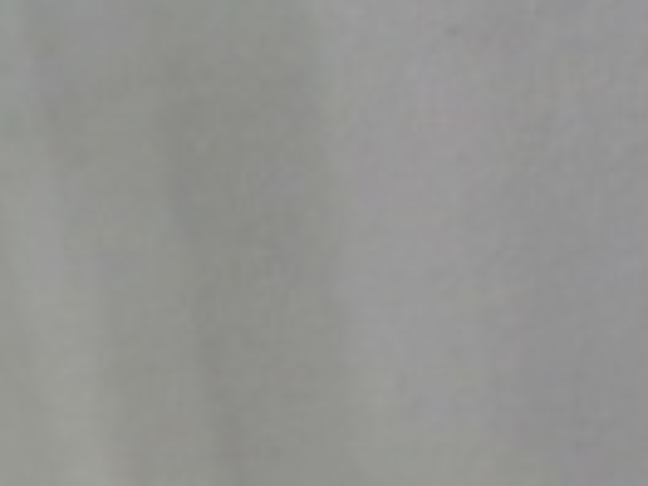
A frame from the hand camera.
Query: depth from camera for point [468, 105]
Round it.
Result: Estimated at 19cm.
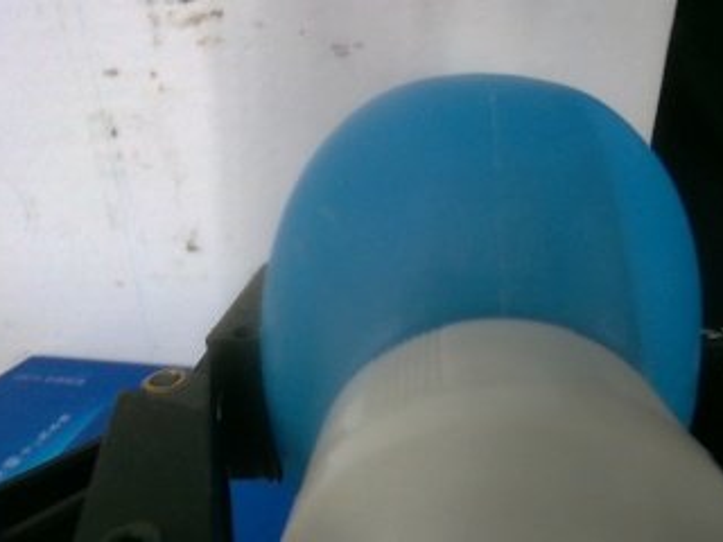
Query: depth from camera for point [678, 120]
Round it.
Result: Estimated at 33cm.
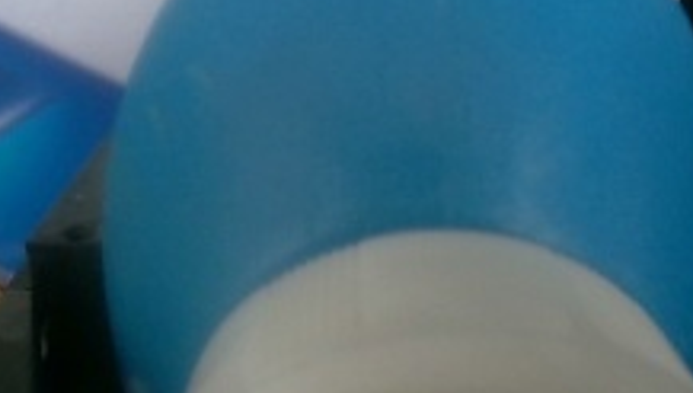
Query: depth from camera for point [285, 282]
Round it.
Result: Estimated at 7cm.
